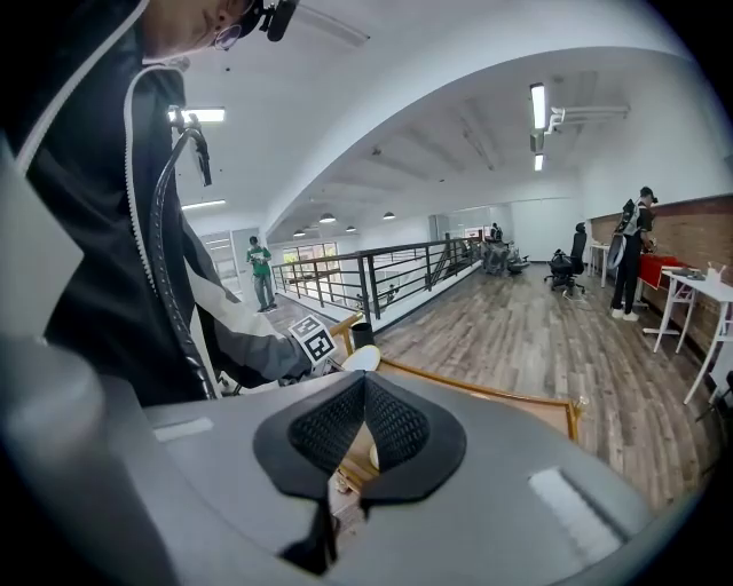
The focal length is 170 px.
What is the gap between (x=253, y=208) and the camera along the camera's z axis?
4526 mm

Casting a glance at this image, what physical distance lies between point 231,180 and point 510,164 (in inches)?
322.98

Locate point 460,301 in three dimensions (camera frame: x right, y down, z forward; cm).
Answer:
(156.3, 27.1, 264.9)

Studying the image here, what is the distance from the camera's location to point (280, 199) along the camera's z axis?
355.7 centimetres

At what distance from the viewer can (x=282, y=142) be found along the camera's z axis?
272.0 cm

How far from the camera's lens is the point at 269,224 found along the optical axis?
440.2cm

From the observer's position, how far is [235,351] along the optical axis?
0.24m

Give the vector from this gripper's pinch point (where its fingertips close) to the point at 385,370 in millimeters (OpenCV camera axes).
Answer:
(63, 203, 380)

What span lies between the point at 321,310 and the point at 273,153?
3.65m

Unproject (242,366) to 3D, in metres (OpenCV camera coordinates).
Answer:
(-0.222, 0.146, 0.252)

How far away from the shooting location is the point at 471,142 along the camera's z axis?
308.6cm

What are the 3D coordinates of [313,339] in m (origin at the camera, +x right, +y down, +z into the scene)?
(-0.110, 0.112, 0.338)

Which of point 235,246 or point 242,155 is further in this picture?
point 235,246

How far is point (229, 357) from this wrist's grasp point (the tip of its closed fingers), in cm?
27.8

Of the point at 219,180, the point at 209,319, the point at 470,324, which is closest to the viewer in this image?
the point at 209,319

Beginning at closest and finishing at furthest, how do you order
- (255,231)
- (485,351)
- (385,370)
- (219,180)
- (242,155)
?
1. (385,370)
2. (485,351)
3. (242,155)
4. (219,180)
5. (255,231)

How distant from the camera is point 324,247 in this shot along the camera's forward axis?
6.02m

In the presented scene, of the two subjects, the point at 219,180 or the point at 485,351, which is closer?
the point at 485,351

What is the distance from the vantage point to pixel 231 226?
4218 millimetres

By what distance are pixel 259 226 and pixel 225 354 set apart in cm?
581.9

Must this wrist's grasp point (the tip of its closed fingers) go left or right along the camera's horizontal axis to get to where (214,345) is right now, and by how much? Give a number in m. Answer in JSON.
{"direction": "left", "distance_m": 0.254}

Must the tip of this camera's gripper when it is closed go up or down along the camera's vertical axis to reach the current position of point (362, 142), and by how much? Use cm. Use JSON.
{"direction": "up", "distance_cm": 151.6}

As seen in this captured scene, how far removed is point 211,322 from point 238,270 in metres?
5.73

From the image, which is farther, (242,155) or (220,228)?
(220,228)

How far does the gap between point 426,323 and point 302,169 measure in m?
3.07

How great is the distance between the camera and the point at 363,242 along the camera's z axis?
6311mm

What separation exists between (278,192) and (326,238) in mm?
2478
